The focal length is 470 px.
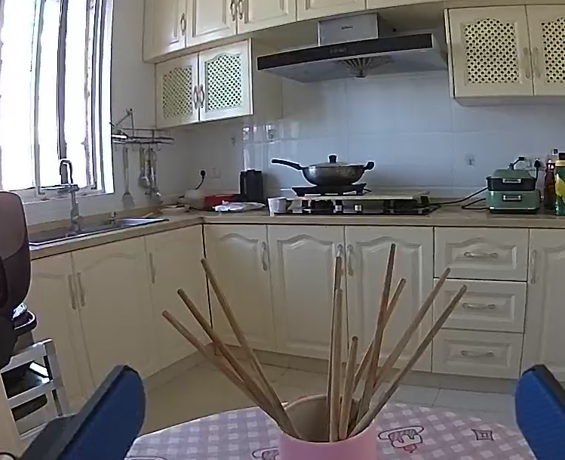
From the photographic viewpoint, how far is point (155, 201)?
2.84m

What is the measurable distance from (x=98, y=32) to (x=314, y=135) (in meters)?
1.47

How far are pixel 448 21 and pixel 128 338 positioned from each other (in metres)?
2.04

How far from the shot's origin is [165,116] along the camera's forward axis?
281.9 cm

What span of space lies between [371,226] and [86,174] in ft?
5.33

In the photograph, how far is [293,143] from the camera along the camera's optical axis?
8.828 feet

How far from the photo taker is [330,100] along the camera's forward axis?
100.39 inches

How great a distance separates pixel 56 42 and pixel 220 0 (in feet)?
3.15

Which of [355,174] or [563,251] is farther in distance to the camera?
[355,174]

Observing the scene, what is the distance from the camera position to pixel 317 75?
7.898 feet

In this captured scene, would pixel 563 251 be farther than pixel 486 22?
No

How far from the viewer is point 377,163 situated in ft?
8.06

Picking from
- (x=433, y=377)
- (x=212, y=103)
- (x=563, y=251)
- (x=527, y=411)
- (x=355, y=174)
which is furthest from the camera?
(x=212, y=103)

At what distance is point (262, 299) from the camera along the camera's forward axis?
231.7 cm

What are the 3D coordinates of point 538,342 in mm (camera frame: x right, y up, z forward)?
(1050, -466, 1678)

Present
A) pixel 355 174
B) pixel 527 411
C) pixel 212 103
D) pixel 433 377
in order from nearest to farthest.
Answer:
pixel 527 411, pixel 433 377, pixel 355 174, pixel 212 103

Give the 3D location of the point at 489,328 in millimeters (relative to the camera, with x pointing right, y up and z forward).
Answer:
(857, -411, 1784)

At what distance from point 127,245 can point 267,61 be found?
111.0 cm

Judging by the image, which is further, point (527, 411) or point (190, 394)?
point (190, 394)

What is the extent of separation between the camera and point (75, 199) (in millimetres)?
2327

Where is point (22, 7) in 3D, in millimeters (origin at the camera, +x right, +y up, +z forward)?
(-1439, 1190, 2036)

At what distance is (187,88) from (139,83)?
1.039ft

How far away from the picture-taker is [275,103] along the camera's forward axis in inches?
104.60
